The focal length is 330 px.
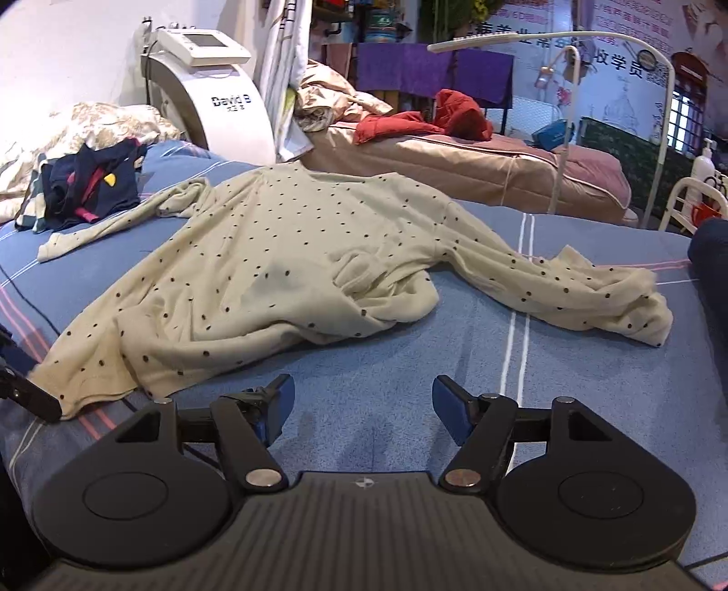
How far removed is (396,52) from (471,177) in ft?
4.408

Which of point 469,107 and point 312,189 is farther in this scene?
point 469,107

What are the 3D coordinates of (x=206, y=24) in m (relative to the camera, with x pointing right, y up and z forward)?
(-0.730, 1.240, 1.052)

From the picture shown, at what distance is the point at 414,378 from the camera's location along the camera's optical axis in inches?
8.50

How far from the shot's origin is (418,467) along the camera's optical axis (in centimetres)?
16.3

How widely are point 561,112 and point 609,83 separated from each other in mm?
942

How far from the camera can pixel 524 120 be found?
8.170 ft

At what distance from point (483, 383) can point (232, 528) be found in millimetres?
201

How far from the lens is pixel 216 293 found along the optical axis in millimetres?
292

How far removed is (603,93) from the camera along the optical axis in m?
2.480

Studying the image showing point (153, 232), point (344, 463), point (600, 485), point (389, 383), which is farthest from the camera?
point (153, 232)

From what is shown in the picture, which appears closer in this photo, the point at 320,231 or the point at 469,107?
the point at 320,231

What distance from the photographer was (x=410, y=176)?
3.762 feet

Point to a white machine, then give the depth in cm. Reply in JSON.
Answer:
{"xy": [205, 91], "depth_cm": 88.7}

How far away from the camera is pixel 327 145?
1.233 m

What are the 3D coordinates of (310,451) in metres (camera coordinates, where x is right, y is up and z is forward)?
(-0.030, -0.085, 0.167)

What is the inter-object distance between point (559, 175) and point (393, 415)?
0.970 metres

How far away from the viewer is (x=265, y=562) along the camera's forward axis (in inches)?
1.38
